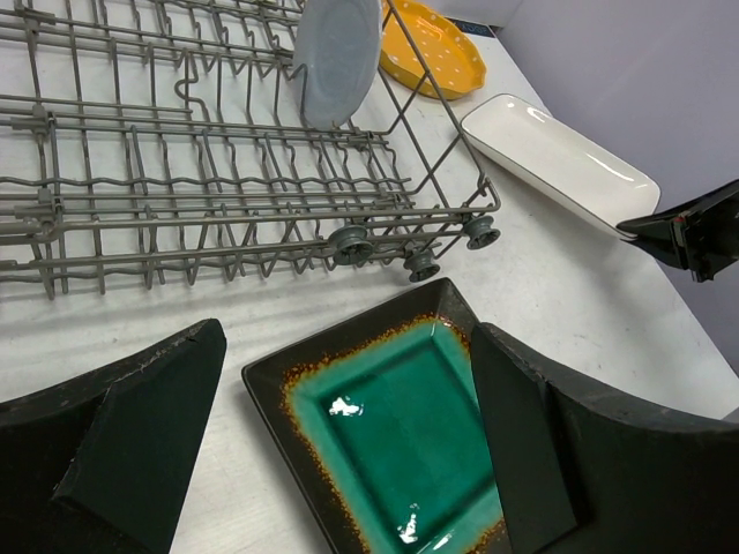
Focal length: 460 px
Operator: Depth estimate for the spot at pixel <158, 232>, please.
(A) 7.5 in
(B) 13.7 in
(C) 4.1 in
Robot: B
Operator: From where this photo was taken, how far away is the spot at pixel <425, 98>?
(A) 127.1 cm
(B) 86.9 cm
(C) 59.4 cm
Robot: C
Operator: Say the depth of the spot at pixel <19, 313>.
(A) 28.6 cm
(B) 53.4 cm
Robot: A
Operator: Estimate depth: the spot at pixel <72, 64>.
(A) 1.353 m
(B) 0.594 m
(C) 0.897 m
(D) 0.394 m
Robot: D
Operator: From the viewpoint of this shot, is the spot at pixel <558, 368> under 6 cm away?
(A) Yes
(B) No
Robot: B
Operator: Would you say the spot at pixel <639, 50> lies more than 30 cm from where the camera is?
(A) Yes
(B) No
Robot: A
